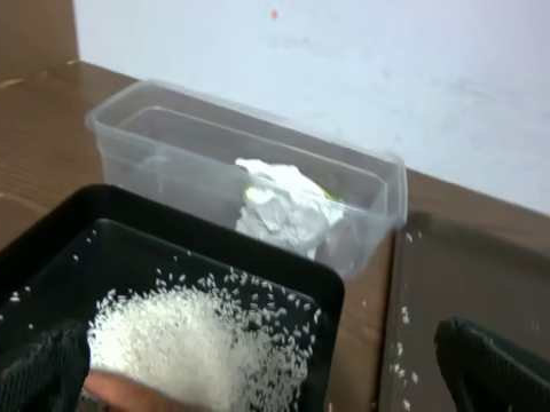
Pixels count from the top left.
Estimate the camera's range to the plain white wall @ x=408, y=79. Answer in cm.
52.6 cm
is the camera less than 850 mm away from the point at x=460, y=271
Yes
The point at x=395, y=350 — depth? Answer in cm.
33.5 cm
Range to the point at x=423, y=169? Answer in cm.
59.3 cm
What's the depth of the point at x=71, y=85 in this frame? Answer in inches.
23.1 in
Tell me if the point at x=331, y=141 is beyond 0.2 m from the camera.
Yes
